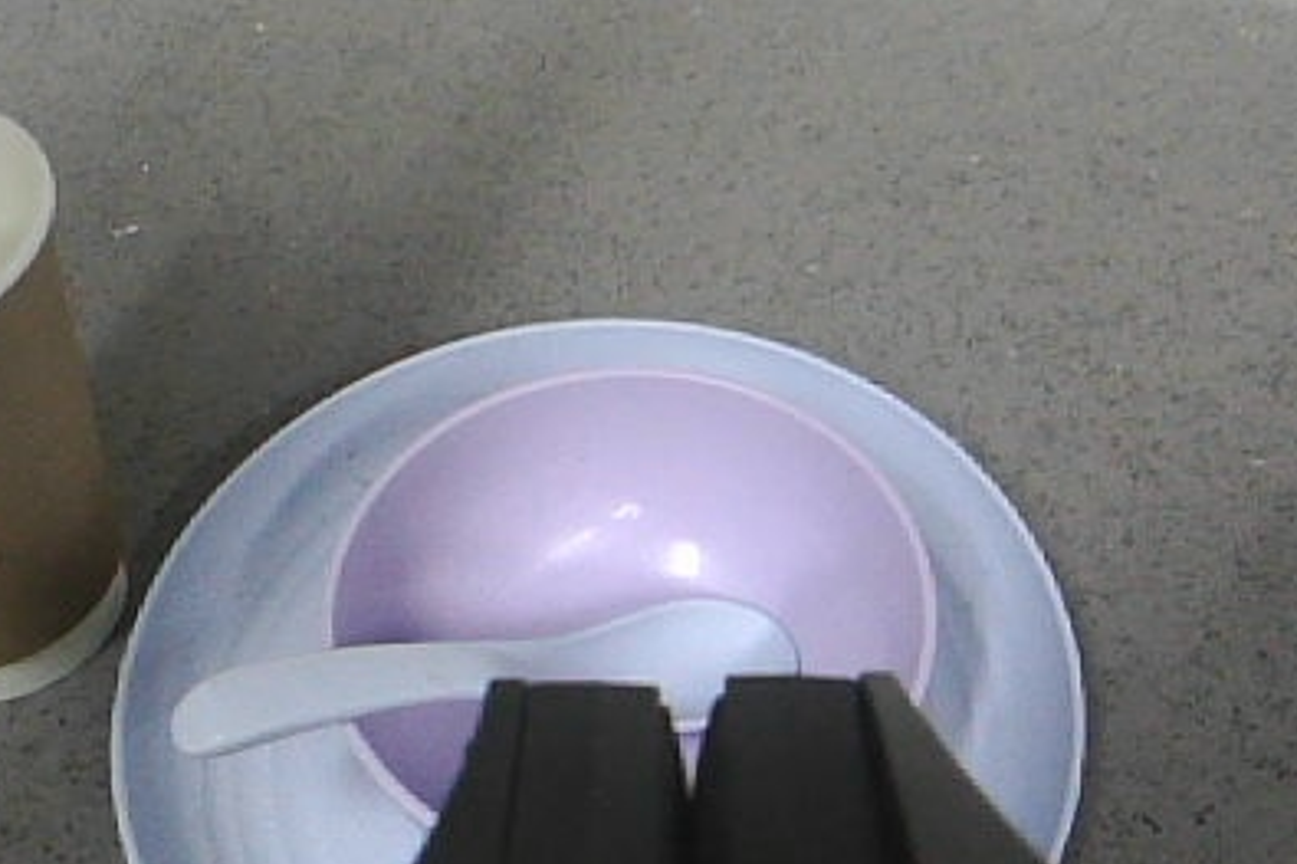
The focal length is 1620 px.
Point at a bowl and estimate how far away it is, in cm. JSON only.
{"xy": [576, 500], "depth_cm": 41.0}
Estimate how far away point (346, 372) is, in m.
0.484
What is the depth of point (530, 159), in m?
0.555
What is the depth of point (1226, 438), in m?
0.465
